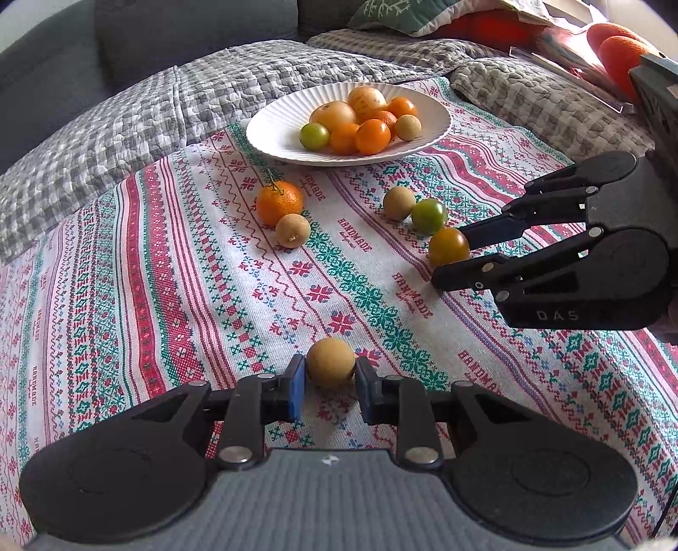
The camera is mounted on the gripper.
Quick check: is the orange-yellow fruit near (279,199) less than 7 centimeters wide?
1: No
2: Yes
2
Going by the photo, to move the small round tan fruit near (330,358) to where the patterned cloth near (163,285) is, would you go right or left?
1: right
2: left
2
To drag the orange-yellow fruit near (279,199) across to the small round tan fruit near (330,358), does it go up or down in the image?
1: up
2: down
2
